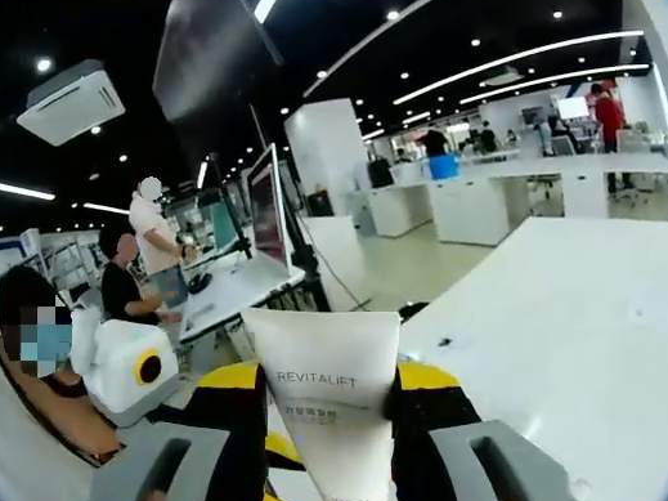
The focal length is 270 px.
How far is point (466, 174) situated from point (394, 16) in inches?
77.31

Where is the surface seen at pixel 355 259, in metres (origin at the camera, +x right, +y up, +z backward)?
(0.174, -0.072, -2.168)

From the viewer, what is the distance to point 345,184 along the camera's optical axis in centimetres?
469.1

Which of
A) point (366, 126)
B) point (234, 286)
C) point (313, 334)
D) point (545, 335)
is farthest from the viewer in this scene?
point (366, 126)

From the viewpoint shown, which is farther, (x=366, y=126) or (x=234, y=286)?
(x=366, y=126)

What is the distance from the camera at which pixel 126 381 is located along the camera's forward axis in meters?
0.121

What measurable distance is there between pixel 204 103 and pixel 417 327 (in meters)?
0.673

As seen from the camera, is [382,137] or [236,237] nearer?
[236,237]

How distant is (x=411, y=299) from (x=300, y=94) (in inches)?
153.40

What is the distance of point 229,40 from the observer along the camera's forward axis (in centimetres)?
32.2

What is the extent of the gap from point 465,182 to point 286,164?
4039 mm

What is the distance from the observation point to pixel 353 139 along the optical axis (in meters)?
4.694

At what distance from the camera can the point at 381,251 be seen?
341.7 cm

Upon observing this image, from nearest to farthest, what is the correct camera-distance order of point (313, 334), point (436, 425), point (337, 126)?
point (436, 425), point (313, 334), point (337, 126)

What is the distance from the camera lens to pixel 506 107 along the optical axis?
4.137m

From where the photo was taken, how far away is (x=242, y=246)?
4.806 feet

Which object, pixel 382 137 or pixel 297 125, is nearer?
pixel 297 125

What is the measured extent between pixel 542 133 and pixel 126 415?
17.763ft

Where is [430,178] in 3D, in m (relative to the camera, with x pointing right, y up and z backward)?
(1.172, 0.868, -3.075)

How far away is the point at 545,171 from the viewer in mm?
1701

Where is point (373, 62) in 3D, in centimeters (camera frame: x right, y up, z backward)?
(63.0, 289.1, -344.3)

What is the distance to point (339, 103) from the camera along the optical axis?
4559 millimetres

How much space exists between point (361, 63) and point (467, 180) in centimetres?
254.2
